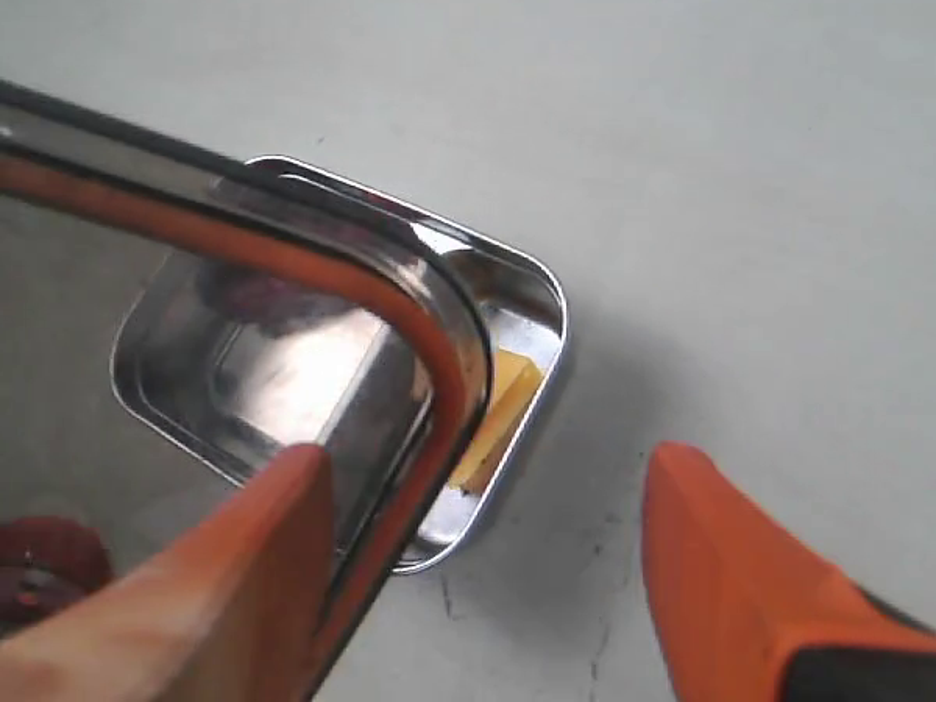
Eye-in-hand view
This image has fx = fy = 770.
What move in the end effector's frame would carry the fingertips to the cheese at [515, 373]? Right by 11 millimetres / down by 84 millimetres / forward by 213 millimetres.
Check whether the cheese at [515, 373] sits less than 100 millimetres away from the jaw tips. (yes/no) No.
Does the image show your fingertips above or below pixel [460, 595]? Above.
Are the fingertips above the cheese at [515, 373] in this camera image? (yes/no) No.
